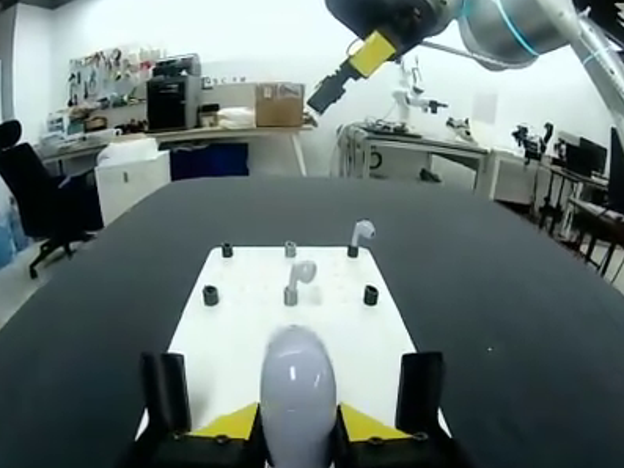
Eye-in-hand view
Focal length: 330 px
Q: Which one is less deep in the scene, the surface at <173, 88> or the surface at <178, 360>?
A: The surface at <178, 360> is closer.
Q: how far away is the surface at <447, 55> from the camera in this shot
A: It's about 2.69 meters away.
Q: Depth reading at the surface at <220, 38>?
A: 2.61 meters.
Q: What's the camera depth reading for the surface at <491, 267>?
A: Looks like 0.33 meters.
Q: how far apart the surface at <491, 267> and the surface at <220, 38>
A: approx 3.12 meters
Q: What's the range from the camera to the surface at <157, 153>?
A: It's about 2.10 meters away.
